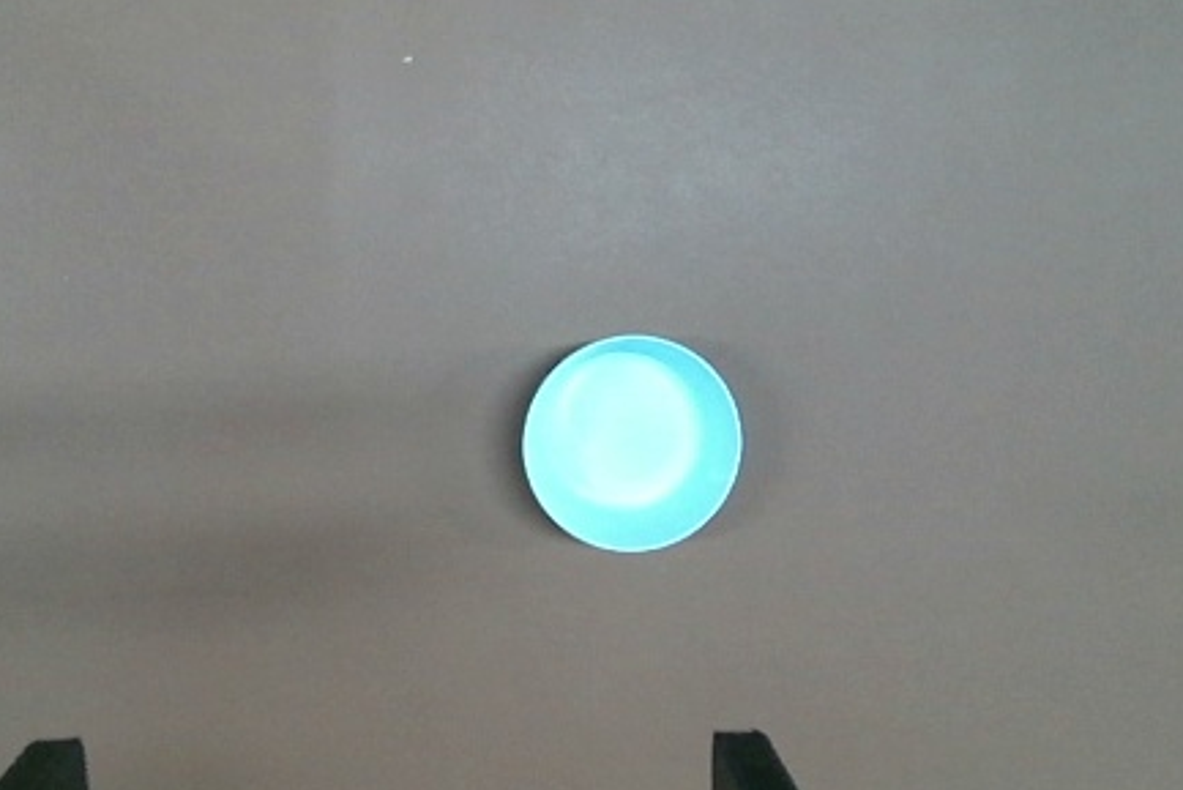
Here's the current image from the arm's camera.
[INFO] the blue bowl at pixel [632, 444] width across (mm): 124
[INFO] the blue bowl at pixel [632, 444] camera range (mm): 612
